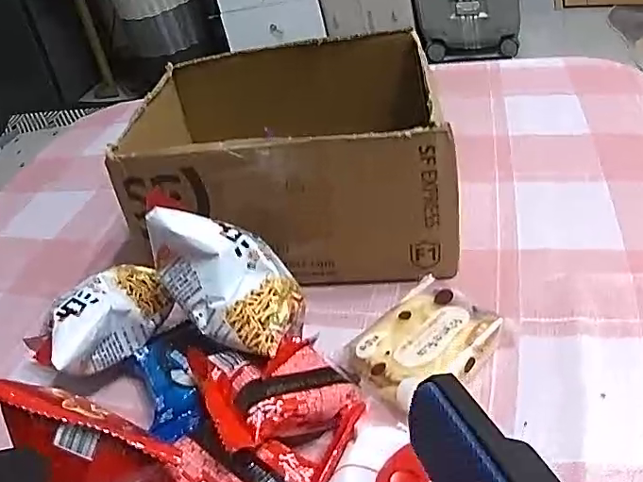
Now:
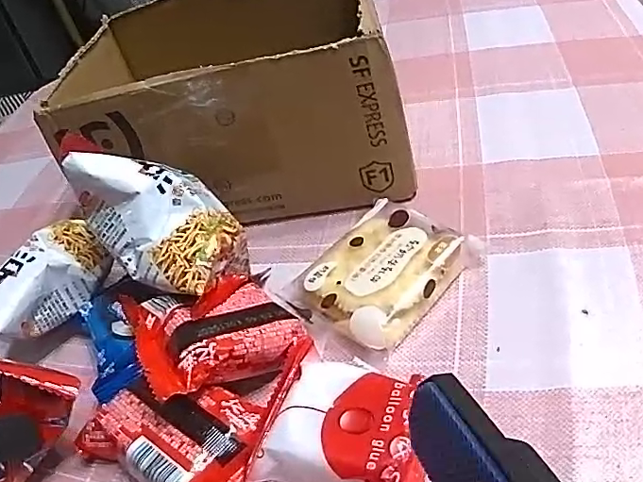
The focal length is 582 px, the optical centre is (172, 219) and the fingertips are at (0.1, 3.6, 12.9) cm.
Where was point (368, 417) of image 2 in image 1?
[415, 479]
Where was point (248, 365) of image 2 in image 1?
[306, 423]
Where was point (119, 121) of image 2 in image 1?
[191, 176]
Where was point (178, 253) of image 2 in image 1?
[252, 315]
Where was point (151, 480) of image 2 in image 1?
out of view
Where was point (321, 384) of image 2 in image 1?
[375, 446]
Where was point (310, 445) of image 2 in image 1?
out of view
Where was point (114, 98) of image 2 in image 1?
[190, 155]
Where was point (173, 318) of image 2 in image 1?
[241, 374]
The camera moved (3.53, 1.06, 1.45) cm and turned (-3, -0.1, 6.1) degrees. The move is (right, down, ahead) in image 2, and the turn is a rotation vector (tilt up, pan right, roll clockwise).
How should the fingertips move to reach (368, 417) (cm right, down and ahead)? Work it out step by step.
Same point in image 1: (415, 479)
Lens distortion: too large to triangulate
Depth by eye ≈ 18.1 cm
Right of the camera ≈ 6.7 cm
Down from the camera ≈ 6.7 cm
Offset = (right, down, depth) - fingertips = (6.7, 6.7, 18.1) - (0.1, 3.6, 12.9) = (6.6, 3.1, 5.2) cm
Between the fingers? no
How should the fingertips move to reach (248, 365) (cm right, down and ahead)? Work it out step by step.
Same point in image 1: (306, 423)
Lens distortion: too large to triangulate
Depth by eye ≈ 21.8 cm
Right of the camera ≈ 3.0 cm
Down from the camera ≈ 5.6 cm
Offset = (right, down, depth) - fingertips = (3.0, 5.6, 21.8) - (0.1, 3.6, 12.9) = (2.9, 2.0, 8.9) cm
Between the fingers? no
